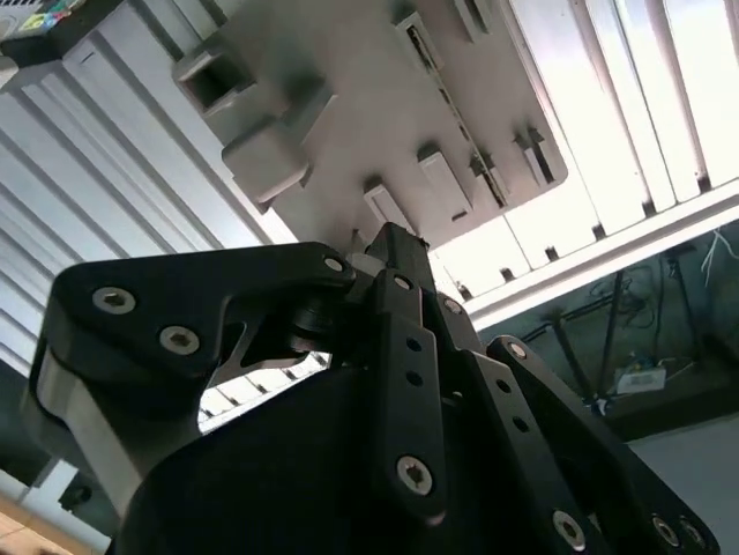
Query: Answer this for the image: the plate at pixel (348, 128) closer to the camera than the point at (510, 322)?
Result: yes
Query: For this image, determine the depth of the point at (670, 169). Tell me briefly.
Result: Its depth is about 338 millimeters.
Query: Range to the point at (678, 305)? Tell me briefly.
Result: I'd say 1386 millimeters.
